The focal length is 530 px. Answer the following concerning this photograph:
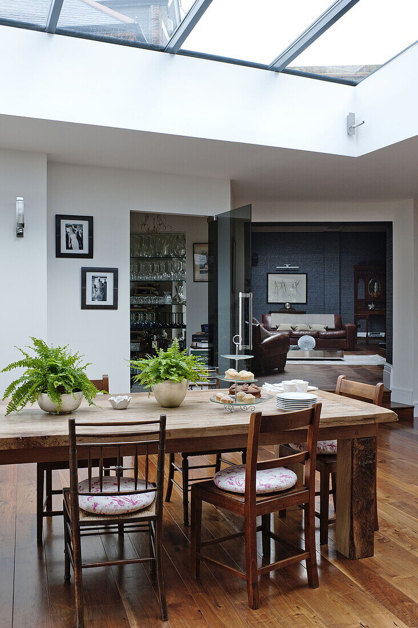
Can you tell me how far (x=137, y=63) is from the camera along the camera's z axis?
14.3 ft

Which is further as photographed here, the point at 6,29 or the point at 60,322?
the point at 60,322

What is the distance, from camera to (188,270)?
27.4ft

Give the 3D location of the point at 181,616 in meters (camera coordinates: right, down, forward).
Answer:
(-0.11, 1.24, 2.17)

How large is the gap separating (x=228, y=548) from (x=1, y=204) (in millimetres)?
3715

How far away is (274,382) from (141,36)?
5603 mm

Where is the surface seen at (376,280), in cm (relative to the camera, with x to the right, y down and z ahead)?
(434, -87, 1373)

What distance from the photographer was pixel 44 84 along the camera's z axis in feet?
13.5

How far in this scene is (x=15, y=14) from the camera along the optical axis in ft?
12.8

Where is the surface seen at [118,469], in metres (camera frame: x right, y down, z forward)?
(-0.36, 0.61, 2.07)

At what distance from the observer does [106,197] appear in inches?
220

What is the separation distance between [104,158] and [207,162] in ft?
3.42

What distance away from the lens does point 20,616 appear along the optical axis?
7.07 feet

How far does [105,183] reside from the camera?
5582 mm

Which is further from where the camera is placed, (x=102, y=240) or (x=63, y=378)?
(x=102, y=240)

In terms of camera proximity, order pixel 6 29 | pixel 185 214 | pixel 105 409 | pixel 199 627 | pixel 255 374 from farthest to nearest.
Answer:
pixel 255 374 → pixel 185 214 → pixel 6 29 → pixel 105 409 → pixel 199 627

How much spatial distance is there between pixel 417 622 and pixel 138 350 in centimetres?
569

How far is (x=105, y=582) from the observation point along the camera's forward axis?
2.46 meters

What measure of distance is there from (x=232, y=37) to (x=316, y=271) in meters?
9.80

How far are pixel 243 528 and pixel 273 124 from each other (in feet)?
11.4

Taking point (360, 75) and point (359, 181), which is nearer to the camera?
point (360, 75)

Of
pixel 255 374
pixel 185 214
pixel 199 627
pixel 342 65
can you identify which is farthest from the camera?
pixel 255 374

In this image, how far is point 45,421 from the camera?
7.77 feet
